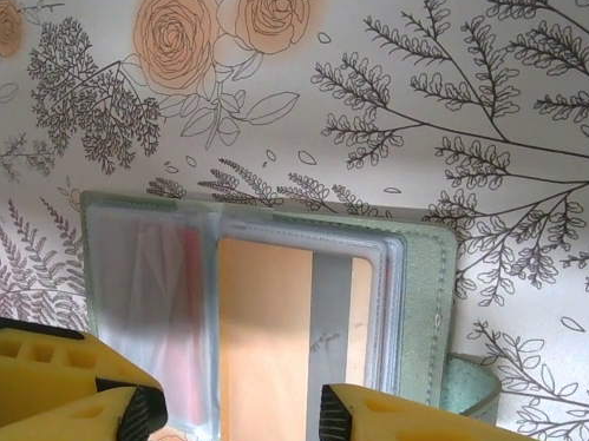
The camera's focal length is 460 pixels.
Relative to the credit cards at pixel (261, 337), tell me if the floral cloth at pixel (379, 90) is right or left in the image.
Right.

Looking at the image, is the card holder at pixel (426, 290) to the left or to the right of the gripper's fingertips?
Right.

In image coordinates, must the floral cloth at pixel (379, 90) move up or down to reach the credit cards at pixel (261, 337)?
Down.

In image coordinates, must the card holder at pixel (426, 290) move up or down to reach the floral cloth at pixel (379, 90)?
Up.

